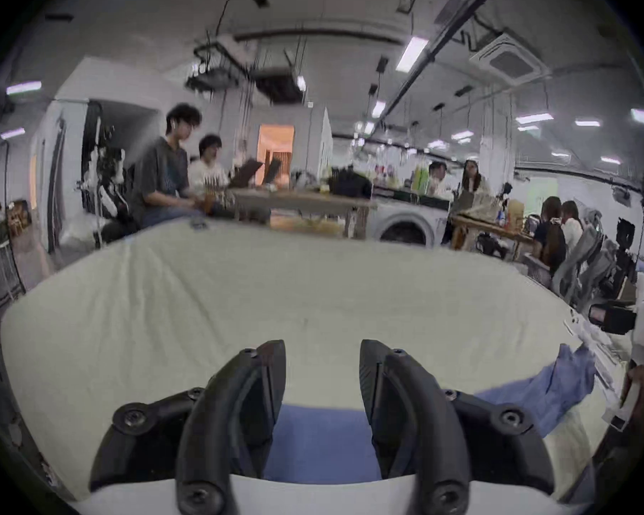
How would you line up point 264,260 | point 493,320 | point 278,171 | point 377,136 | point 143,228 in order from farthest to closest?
point 377,136
point 278,171
point 143,228
point 264,260
point 493,320

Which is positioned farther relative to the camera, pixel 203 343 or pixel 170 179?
pixel 170 179

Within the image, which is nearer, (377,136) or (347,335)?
(347,335)

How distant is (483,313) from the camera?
1.401 ft

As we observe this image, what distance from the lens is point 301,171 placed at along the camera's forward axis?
129.9cm

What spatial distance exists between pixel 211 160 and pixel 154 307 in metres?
1.767

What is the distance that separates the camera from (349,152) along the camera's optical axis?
276.76 inches

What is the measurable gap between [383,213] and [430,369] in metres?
1.124

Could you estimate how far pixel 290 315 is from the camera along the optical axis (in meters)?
0.379

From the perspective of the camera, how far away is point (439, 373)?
0.866 ft

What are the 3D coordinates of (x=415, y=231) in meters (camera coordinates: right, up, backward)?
(0.652, 0.179, -1.320)

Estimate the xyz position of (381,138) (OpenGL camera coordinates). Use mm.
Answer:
(2324, 4611, -6780)

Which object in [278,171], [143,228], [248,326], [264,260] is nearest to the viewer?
[248,326]

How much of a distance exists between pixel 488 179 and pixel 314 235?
6716 millimetres

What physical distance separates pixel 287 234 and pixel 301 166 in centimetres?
553.0

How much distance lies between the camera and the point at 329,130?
623.3 centimetres

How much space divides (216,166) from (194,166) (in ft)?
0.883

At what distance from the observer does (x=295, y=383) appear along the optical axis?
0.240 meters

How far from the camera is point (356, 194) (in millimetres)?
1182

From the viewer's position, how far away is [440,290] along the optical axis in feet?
1.766

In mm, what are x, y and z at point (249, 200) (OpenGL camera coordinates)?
(-467, 365, -1229)

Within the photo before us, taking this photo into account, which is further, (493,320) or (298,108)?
(298,108)

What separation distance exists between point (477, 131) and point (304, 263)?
316.57 inches
